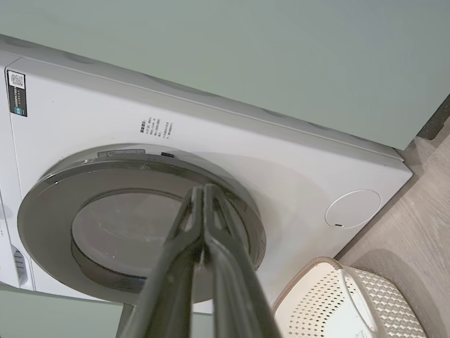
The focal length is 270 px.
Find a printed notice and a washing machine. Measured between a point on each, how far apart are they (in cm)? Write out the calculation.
Printed notice: pixel (156, 128), depth ≈ 41.4 cm
Washing machine: pixel (86, 140), depth ≈ 42.1 cm
Gap across the image ≈ 11.0 cm
Depth gap = 42.1 - 41.4 = 0.7 cm
Distance = √(gap across the image² + depth gap²) = √(11.0² + 0.7²) = 11.0 cm
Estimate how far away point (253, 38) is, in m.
0.356
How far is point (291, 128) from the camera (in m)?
0.454
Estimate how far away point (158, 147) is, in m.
0.438
